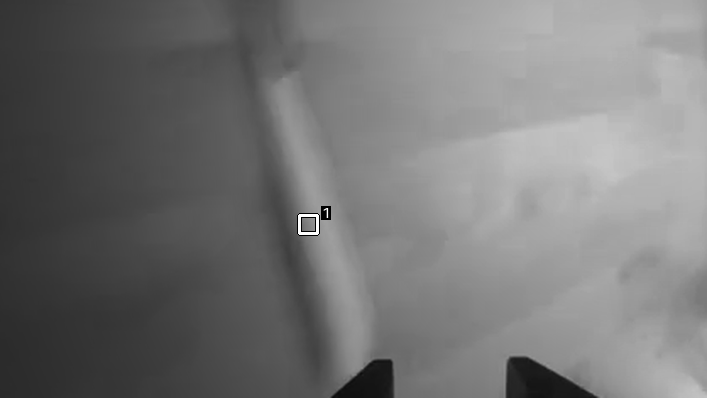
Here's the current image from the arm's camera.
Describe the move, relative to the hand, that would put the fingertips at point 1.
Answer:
Left by 4.3 centimeters, up by 0.5 centimeters and forward by 10.2 centimeters.
